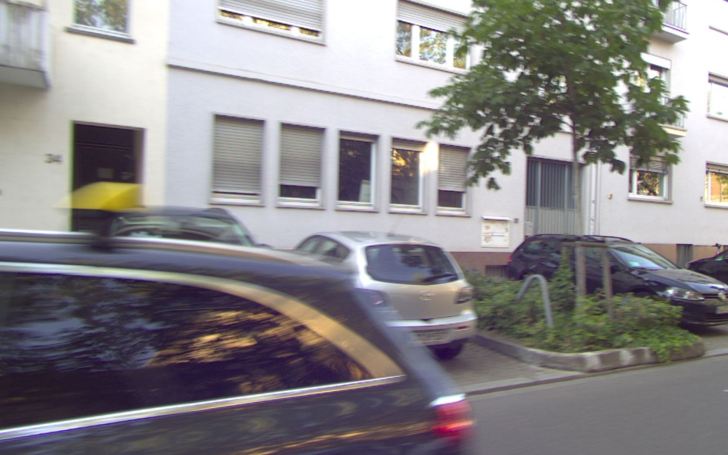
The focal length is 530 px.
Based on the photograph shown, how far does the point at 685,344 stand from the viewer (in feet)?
22.5

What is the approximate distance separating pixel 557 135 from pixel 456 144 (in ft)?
11.8

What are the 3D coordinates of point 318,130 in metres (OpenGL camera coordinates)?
(-1.00, 2.07, -11.86)

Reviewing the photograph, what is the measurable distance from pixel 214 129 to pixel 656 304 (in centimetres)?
850

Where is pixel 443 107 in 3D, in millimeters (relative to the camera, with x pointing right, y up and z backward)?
(1090, 1581, -7196)

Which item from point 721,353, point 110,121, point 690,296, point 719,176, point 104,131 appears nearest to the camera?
point 721,353

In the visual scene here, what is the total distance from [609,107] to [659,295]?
311 cm

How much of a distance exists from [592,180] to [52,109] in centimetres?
1385

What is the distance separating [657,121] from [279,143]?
7277 millimetres

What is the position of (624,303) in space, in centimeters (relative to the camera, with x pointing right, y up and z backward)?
(330, -93, -655)

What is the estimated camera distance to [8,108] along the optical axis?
30.3 ft

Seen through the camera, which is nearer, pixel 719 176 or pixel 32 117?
pixel 32 117

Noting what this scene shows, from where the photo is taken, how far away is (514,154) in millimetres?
14326

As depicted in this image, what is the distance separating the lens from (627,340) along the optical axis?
258 inches

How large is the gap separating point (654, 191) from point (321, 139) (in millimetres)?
12421

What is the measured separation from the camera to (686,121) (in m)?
17.8

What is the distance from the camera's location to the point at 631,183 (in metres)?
16.8

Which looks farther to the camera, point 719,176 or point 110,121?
point 719,176

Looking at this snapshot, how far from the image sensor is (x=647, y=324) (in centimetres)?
696

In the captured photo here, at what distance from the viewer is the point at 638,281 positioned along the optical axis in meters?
8.56

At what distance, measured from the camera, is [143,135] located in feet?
33.4

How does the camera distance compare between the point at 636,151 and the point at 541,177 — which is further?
the point at 541,177

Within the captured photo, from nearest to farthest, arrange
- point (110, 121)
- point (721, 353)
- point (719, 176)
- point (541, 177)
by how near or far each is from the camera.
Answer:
point (721, 353) → point (110, 121) → point (541, 177) → point (719, 176)
